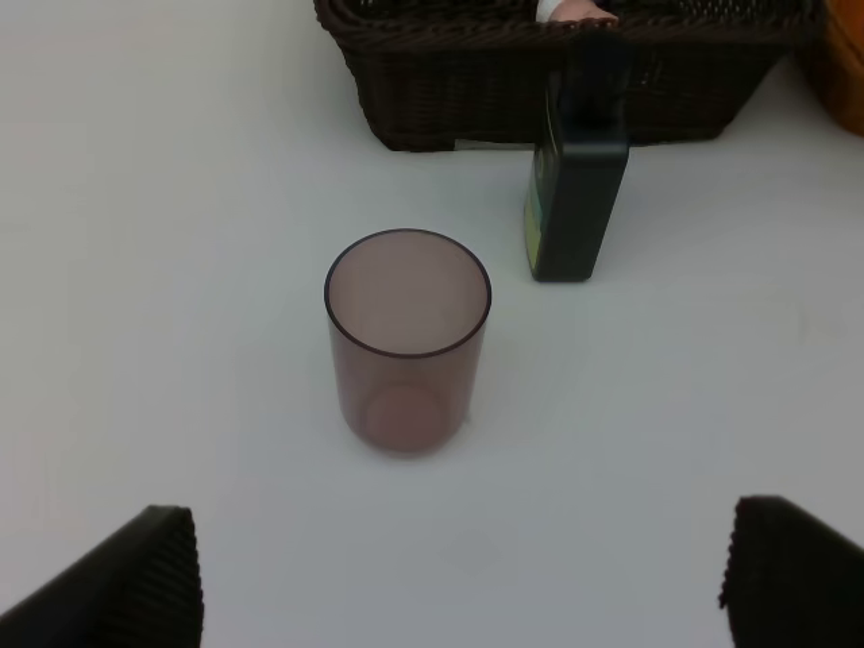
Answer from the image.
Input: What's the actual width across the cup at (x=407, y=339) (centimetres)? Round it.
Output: roughly 7cm
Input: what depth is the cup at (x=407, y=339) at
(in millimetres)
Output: roughly 411mm
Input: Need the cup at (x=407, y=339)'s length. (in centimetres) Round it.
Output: roughly 11cm
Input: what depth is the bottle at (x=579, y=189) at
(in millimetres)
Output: roughly 406mm
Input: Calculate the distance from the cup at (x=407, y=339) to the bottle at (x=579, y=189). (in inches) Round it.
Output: roughly 4in
